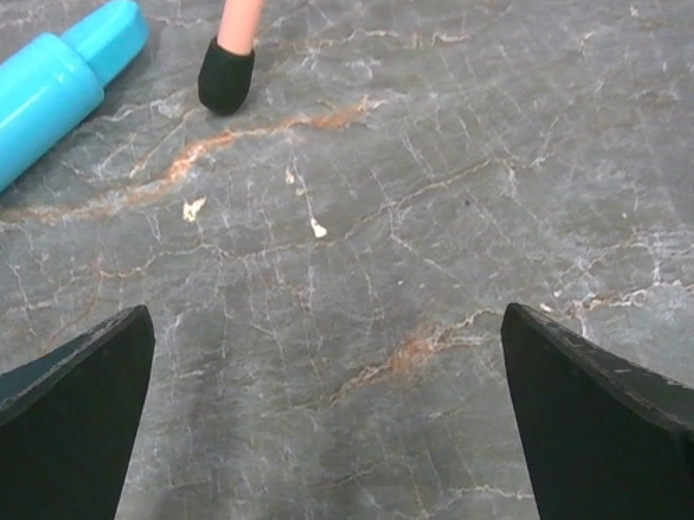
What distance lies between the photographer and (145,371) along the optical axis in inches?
5.39

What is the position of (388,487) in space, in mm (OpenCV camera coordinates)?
(13, 71, 189)

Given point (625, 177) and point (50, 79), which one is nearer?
point (50, 79)

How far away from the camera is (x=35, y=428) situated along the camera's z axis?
0.089m

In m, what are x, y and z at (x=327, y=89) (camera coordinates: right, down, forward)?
(-0.008, -0.070, 0.248)

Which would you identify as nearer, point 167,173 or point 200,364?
point 200,364

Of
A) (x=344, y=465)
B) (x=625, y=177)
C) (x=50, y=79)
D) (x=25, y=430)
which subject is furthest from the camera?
(x=625, y=177)

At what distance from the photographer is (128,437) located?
0.418ft

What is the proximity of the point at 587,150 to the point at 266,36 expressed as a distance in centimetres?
14.2

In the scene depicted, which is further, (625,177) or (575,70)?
(575,70)

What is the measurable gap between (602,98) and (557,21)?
0.144 feet

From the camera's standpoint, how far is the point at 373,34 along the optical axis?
26.0 centimetres

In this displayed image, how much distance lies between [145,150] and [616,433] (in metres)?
0.199

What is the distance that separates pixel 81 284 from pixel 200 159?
0.064 meters

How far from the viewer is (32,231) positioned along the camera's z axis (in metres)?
0.219

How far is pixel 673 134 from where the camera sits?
0.244m

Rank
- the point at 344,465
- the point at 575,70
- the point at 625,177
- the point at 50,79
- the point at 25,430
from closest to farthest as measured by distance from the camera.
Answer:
the point at 25,430 < the point at 344,465 < the point at 50,79 < the point at 625,177 < the point at 575,70

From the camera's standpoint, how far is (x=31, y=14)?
10.23 inches

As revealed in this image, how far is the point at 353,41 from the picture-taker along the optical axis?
0.849ft

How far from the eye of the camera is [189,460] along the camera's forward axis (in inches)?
7.47

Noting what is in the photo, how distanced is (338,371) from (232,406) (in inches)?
1.43

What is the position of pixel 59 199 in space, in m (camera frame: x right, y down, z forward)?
(-0.109, -0.023, 0.225)

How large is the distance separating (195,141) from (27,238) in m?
0.072
